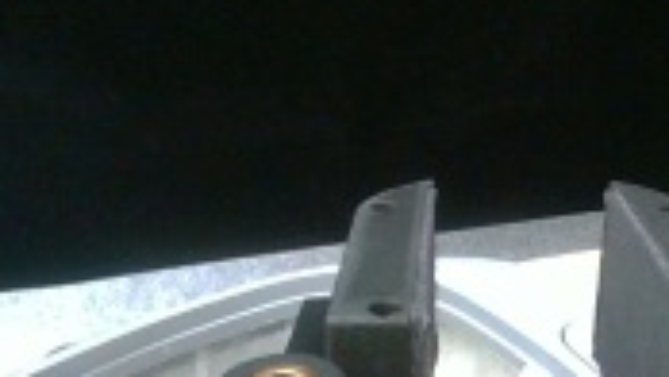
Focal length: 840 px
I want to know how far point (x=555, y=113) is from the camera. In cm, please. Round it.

149 centimetres

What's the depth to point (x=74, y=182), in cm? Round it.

151 centimetres

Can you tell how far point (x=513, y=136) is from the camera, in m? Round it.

1.51 metres

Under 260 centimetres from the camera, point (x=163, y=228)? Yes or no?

yes

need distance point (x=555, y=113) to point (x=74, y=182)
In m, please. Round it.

0.86 metres

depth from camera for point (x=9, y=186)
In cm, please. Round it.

150 centimetres

